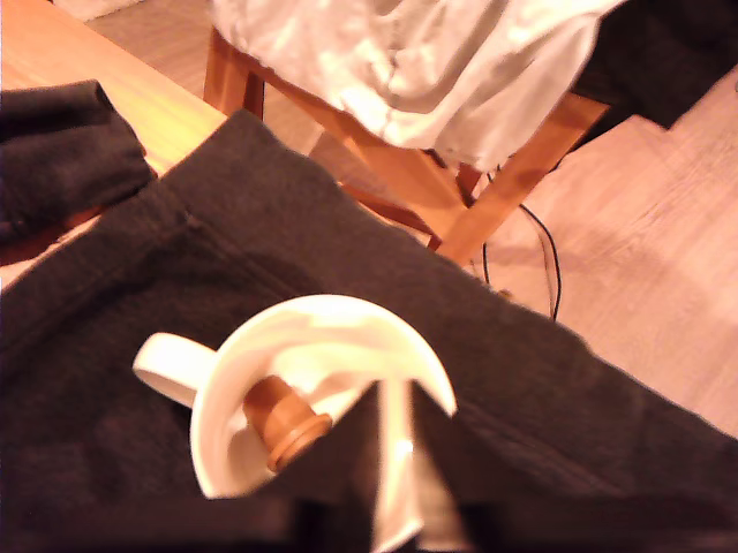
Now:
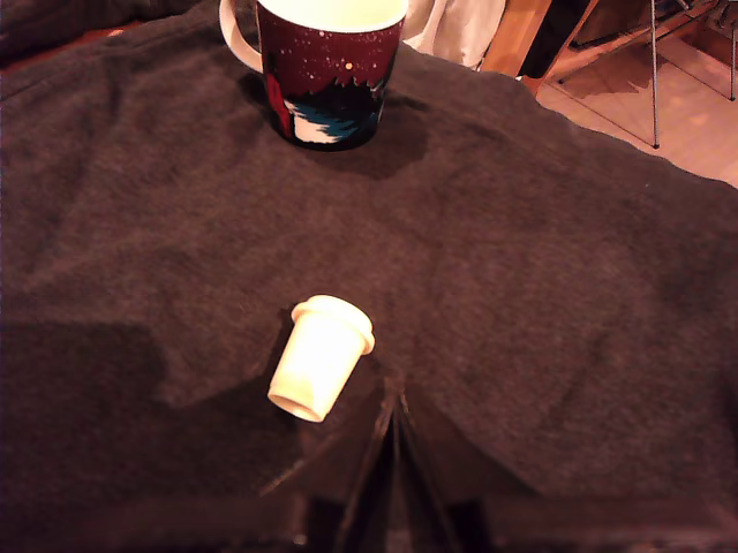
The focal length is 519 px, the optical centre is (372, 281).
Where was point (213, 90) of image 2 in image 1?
[133, 427]
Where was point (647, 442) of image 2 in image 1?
out of view
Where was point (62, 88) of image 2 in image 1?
out of view
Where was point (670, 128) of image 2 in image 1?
hidden
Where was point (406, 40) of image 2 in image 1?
[399, 114]
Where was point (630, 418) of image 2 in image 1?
out of view
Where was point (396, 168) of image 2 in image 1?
out of view
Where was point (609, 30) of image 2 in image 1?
out of view
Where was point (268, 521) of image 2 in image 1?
on the gripper
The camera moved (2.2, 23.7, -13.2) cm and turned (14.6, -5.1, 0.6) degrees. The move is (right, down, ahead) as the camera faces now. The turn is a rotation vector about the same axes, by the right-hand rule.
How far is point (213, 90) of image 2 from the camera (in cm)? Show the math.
Match in image 1: (133, 427)
Lens distortion: small
With the camera's turn undone = (133, 427) rotated by (-14.6, 5.1, -0.6) degrees = (166, 578)
Shift in y = 578 − 90 = 488 px
Pixels from centre = 578 − 281 = 297 px
Depth = (focal length × move down − pixels from centre × move ahead) ÷ shift = (519 × 23.7 − 297 × (-13.2)) ÷ 488 = (12300.3 − (-3920.4)) ÷ 488 = 16220.7 ÷ 488 = 33.2 cm
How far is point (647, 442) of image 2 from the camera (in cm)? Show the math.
Match in image 1: out of view, so can't triangulate
Depth ≈ 22.8 cm
